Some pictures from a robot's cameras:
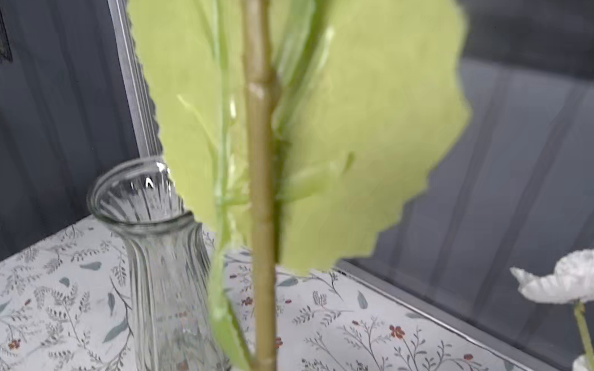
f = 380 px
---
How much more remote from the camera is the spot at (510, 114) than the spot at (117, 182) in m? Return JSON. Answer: {"result_m": 0.075}
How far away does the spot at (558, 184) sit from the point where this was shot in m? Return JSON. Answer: {"result_m": 0.378}
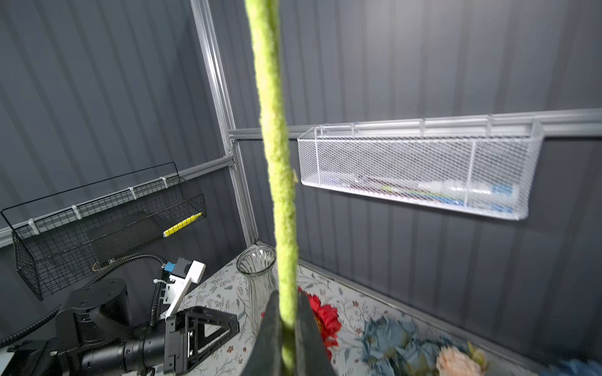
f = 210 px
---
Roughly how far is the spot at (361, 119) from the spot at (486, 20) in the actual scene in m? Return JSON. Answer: {"result_m": 0.244}
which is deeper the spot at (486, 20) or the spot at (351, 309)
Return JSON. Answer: {"result": "spot at (351, 309)"}
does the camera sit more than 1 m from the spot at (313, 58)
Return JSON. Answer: {"result": false}
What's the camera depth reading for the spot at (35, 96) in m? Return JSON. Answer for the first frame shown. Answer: {"result_m": 0.556}
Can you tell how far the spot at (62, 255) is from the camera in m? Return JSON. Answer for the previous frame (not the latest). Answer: {"result_m": 0.533}
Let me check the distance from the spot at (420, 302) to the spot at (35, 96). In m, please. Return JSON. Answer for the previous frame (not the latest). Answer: {"result_m": 0.611}
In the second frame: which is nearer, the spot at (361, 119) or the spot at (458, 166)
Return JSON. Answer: {"result": "spot at (458, 166)"}
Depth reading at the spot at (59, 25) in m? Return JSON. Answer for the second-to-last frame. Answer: {"result_m": 0.562}
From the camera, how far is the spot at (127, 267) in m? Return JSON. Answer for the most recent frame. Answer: {"result_m": 0.651}
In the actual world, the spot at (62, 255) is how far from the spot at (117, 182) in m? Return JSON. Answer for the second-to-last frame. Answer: {"result_m": 0.316}
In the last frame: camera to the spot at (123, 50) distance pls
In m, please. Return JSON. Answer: {"result_m": 0.581}
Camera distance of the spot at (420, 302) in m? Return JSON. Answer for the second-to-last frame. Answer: {"result_m": 0.498}
